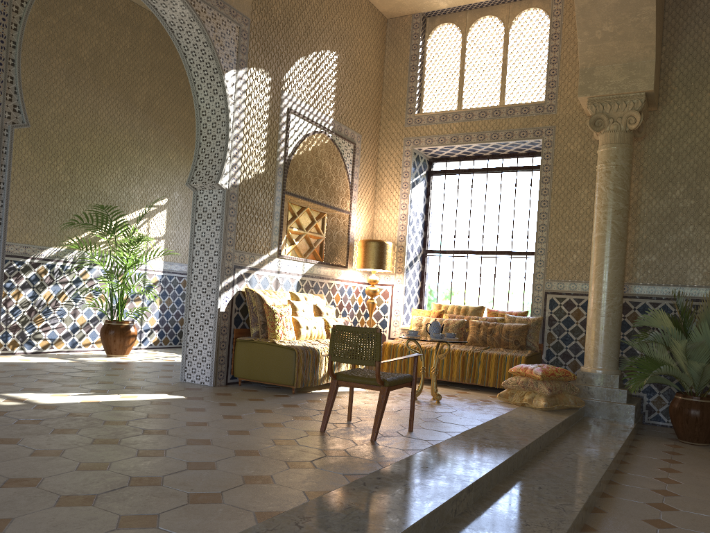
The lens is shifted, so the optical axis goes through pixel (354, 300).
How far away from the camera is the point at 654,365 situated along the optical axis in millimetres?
9320

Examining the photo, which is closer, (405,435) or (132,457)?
(132,457)

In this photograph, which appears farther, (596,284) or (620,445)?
(596,284)

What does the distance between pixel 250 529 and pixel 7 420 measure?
3.90 meters

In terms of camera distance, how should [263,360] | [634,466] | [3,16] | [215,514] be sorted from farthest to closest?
[263,360]
[634,466]
[3,16]
[215,514]

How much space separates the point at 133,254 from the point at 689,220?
36.6ft

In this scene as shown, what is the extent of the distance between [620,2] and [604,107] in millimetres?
1653

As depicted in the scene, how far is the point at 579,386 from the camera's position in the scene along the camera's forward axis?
10.6 meters

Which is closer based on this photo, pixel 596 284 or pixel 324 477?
pixel 324 477

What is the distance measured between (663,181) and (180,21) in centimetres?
864

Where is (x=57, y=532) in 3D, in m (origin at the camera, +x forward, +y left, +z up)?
(3.59, 1.74, -1.36)

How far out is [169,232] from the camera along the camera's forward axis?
605 inches

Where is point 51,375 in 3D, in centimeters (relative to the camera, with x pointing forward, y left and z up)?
(971, 480, -117)

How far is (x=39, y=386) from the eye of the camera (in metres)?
8.60

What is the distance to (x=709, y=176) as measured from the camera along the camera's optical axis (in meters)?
10.8

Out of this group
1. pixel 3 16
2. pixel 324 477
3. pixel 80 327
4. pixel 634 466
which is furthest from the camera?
pixel 80 327

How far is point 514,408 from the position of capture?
31.2ft

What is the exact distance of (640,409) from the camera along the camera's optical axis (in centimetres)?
1101

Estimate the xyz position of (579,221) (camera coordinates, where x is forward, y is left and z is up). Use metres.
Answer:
(11.81, -4.31, 1.53)

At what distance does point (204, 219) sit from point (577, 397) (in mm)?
6672

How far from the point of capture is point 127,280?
43.3 feet

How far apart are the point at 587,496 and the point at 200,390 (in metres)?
5.71

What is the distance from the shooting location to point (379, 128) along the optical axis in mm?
13994
